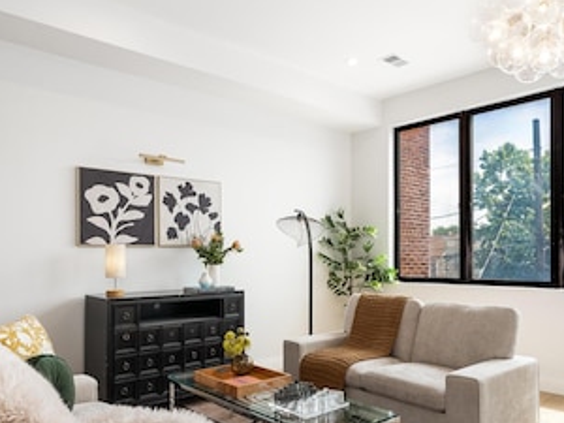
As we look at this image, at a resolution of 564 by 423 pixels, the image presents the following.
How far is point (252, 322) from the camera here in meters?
4.66

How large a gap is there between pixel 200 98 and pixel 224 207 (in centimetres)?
100

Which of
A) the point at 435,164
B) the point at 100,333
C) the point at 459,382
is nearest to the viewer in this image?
the point at 459,382

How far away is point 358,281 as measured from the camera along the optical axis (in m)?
5.36

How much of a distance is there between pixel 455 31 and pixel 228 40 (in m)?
1.82

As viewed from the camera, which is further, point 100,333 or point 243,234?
point 243,234

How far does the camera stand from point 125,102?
4.15m

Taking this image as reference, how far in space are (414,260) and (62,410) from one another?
14.3 feet

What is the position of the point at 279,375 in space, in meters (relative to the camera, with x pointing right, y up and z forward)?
(-0.01, -0.98, 2.78)

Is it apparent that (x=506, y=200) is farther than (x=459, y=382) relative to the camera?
Yes

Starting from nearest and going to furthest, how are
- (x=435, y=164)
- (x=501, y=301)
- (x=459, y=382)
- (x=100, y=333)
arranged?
(x=459, y=382), (x=100, y=333), (x=501, y=301), (x=435, y=164)

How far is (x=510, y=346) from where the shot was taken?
292cm

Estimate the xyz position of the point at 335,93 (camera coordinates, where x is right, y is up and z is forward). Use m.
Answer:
(0.58, 1.19, 5.04)

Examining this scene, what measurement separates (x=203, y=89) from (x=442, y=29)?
2.07 m

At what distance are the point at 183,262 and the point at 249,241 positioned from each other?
689 mm

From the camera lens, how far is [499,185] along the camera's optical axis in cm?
447

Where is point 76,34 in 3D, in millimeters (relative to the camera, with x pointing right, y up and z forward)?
(-1340, 1149, 3482)

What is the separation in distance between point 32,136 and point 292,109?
7.57ft

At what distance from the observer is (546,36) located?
2123mm

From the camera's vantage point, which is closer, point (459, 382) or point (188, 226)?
point (459, 382)

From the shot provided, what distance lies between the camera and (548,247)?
3997mm

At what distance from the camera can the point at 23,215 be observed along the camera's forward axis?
11.9 ft

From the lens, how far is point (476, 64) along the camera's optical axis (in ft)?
14.4
